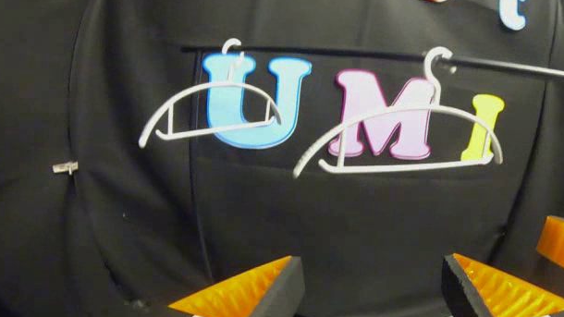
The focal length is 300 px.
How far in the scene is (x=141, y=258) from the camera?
1.070 meters

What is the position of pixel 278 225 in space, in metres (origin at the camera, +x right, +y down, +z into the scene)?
(-0.020, 0.248, 0.962)

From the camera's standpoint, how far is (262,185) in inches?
36.73

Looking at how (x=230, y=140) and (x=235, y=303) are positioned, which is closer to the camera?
(x=235, y=303)

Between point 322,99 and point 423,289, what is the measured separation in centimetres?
91.1

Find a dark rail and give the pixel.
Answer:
(550,74)

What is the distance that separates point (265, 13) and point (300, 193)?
63.6 centimetres

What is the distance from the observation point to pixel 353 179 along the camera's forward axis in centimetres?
90.0

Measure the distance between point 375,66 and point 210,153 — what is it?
1.961 feet

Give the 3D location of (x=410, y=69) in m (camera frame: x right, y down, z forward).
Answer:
(0.383, -0.309, 0.802)

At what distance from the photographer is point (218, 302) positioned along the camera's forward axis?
0.122 meters

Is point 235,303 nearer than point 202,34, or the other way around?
point 235,303

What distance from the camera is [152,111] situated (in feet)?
2.967

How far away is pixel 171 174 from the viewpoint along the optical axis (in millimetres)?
962

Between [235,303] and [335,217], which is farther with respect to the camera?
[335,217]

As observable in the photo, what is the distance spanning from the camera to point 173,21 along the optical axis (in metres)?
0.816

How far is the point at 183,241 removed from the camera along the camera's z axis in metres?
1.030

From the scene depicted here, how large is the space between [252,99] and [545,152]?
3.485 feet
